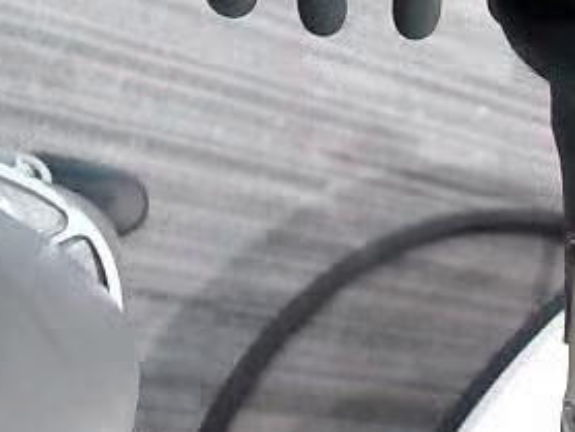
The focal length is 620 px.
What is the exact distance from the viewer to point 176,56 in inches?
23.79

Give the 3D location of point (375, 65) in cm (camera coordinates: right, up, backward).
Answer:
(9.4, 16.1, -65.1)

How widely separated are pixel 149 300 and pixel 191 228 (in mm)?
73

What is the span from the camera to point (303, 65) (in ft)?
2.073

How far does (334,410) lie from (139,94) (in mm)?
354

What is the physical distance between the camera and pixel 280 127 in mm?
624

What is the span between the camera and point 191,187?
60.3cm

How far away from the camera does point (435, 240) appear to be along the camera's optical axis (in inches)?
25.82

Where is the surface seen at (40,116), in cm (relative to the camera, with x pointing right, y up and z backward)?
(-21.0, 8.7, -57.8)

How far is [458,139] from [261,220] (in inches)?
9.26

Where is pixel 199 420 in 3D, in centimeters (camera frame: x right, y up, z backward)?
(-7.6, -18.4, -59.6)

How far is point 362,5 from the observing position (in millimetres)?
650

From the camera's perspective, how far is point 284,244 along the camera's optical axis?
0.620m

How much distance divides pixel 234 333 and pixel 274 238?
0.096 m

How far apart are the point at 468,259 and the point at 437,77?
0.667 feet

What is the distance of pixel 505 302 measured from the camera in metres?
0.672

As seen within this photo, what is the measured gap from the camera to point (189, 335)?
59.9cm

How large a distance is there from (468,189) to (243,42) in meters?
0.285
